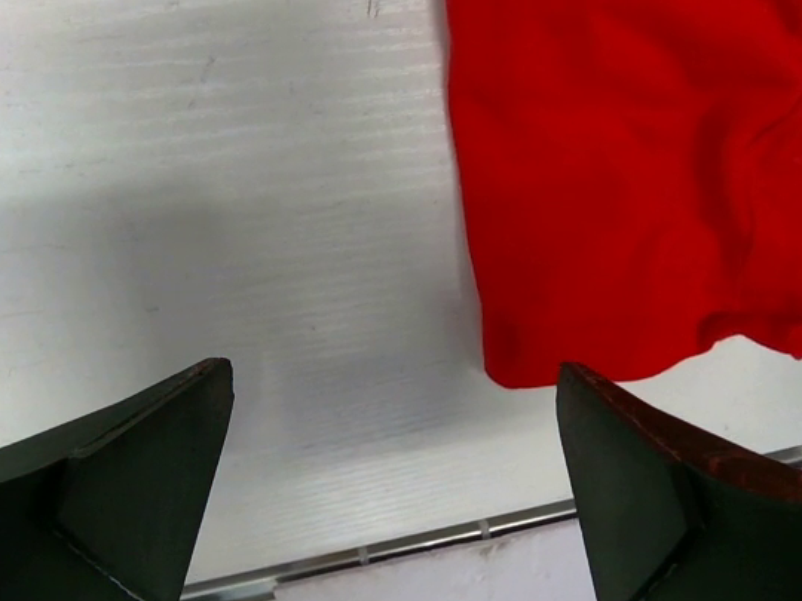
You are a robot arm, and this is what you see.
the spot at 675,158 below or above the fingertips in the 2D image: above
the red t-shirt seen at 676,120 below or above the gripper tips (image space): above
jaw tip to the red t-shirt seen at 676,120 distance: 104 mm
